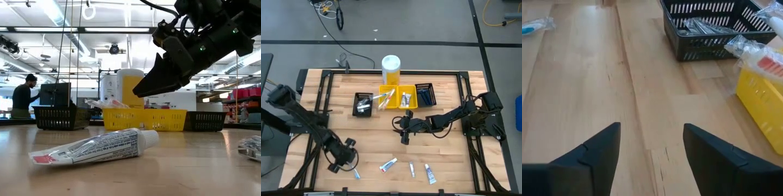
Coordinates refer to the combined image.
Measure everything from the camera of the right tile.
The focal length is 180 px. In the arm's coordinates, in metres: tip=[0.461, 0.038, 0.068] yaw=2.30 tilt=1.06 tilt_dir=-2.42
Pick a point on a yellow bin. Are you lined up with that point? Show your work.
Yellow bin: pixel (776, 117)
Where the gripper would land if lowered straight down: (648, 170)
Offset right in the image ≈ 0.121 m
Offset up in the image ≈ 0.036 m
Image right, in the arm's axes = (cos(yaw), sin(yaw)) = (cos(2.30), sin(2.30)) = (-0.666, 0.746)
Image up, in the arm's axes = (-sin(yaw), cos(yaw)) = (-0.746, -0.666)
Move = offset right * image right + offset up * image up = 0.121 * (-0.666, 0.746) + 0.036 * (-0.746, -0.666) = (-0.107, 0.066) m
New position = tip + move = (0.461, 0.038) + (-0.107, 0.066) = (0.354, 0.104) m
Distance to move = sqrt((-0.107)^2 + 0.066^2) = 0.126 m
Lined up (within 0.02 m)? 0.126 >= 0.02, so no
